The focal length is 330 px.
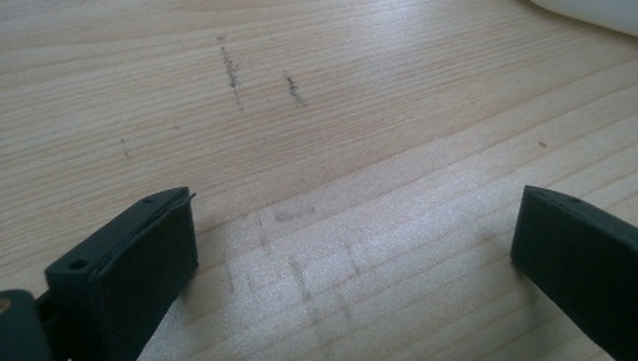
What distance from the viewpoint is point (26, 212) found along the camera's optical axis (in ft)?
0.345

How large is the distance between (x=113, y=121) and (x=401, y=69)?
0.367ft

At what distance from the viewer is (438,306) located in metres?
0.092

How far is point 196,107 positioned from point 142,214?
2.55 inches

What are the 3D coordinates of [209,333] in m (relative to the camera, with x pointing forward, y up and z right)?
(0.090, -0.042, -0.030)

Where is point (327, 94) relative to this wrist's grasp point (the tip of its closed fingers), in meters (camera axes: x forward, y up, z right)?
(0.012, 0.041, -0.007)

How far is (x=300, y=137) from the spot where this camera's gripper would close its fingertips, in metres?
0.028

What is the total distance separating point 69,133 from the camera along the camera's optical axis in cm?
11.8

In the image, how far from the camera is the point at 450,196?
0.350ft

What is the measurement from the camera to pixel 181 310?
0.092 meters

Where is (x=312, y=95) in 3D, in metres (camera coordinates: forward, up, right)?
(0.125, 0.033, -0.003)

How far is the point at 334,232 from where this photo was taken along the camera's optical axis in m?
0.102

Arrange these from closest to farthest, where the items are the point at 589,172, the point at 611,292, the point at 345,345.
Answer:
the point at 611,292, the point at 345,345, the point at 589,172

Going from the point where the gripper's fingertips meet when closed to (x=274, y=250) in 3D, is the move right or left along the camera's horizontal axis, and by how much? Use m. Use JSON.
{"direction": "left", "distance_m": 0.023}

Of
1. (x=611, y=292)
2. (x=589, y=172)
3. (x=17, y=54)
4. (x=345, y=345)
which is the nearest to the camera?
(x=611, y=292)

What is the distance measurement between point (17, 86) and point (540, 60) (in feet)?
0.689

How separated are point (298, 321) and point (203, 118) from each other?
0.079 metres

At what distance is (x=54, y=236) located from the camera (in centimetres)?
10.1

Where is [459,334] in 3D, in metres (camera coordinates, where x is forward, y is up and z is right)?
(0.089, -0.042, 0.038)

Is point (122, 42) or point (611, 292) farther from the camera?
point (122, 42)

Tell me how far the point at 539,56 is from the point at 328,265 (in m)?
0.122

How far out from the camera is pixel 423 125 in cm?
11.9

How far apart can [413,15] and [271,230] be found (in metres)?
0.114

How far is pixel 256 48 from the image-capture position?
0.446ft

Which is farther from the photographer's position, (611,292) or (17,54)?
(17,54)

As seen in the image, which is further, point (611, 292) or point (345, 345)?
point (345, 345)

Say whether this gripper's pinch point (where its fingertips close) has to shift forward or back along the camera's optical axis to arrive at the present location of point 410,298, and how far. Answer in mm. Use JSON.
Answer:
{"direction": "back", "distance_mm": 20}
